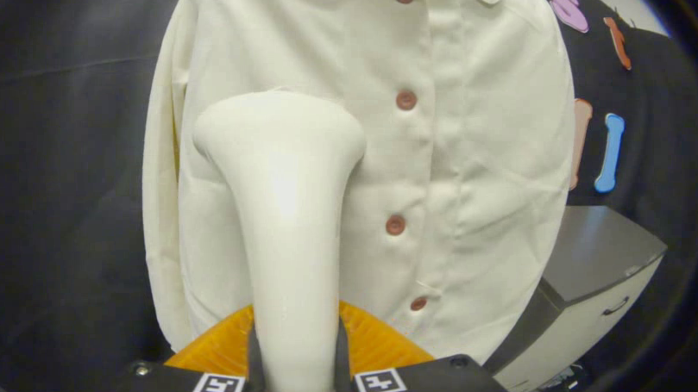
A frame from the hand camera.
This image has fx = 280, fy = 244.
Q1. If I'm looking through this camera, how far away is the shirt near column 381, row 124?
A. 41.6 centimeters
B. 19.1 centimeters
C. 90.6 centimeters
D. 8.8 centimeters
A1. B. 19.1 centimeters

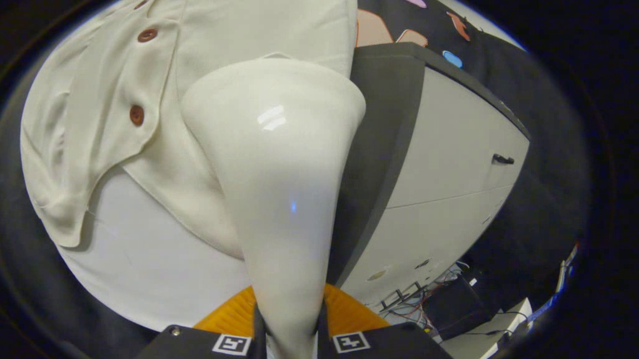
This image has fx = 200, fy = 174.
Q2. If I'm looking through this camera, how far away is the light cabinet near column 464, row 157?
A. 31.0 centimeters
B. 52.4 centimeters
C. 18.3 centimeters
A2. C. 18.3 centimeters

